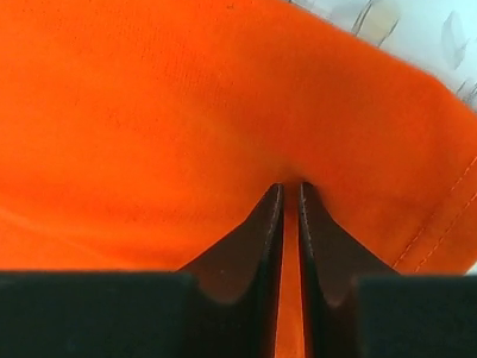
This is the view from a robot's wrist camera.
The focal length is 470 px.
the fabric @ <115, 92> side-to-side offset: 0.053m left.
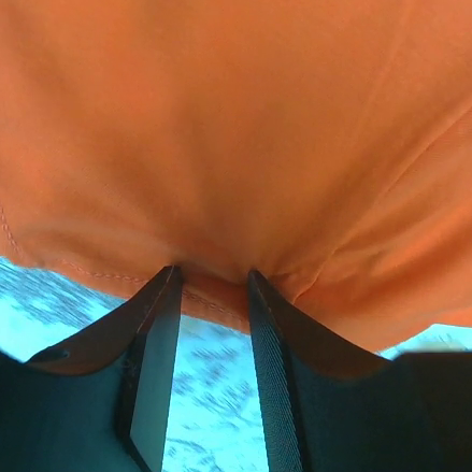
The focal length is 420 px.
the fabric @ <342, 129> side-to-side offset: 0.036m right.
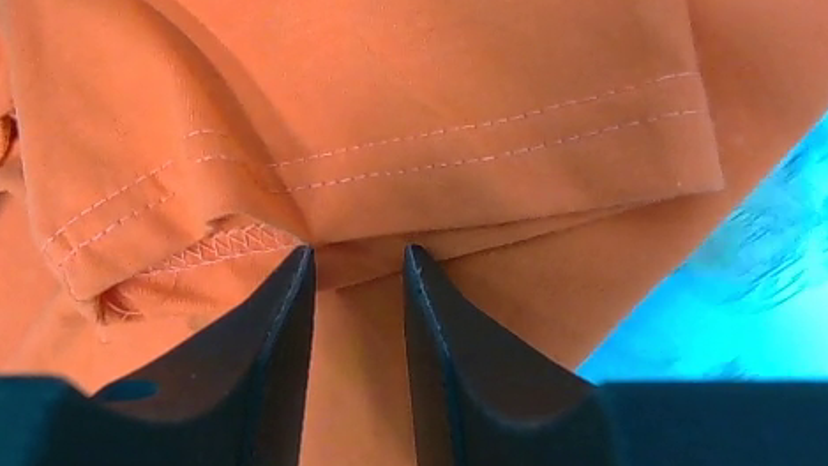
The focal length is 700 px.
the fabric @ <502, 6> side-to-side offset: 0.028m right.
